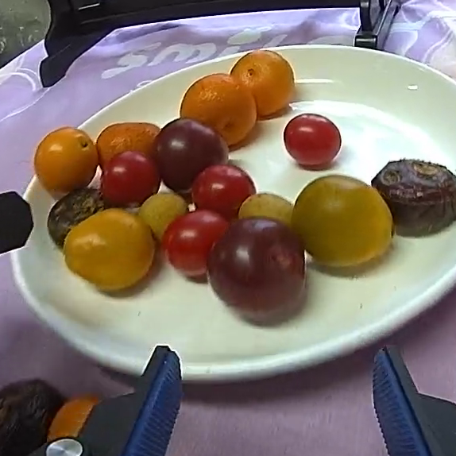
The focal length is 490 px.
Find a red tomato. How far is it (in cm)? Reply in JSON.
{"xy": [313, 139], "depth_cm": 25.3}
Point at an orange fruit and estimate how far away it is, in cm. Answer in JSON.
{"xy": [216, 100], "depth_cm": 27.1}
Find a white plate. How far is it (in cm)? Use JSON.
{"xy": [392, 107], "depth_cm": 28.4}
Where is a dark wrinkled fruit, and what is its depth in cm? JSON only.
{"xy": [423, 193], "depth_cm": 20.3}
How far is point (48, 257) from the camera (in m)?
0.231
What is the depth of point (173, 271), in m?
0.229
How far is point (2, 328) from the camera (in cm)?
22.8
